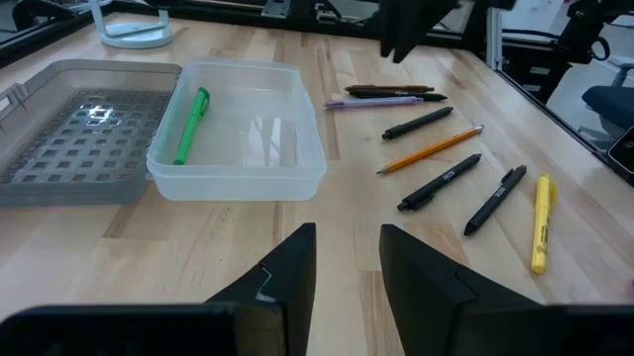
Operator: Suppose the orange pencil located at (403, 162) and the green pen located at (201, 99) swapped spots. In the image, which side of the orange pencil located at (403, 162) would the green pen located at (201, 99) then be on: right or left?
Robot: right
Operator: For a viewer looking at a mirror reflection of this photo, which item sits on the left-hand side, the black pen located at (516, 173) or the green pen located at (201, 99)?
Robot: the black pen
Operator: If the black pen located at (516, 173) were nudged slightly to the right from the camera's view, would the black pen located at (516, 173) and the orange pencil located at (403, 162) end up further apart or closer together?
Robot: further apart
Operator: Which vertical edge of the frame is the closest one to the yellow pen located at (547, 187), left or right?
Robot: right
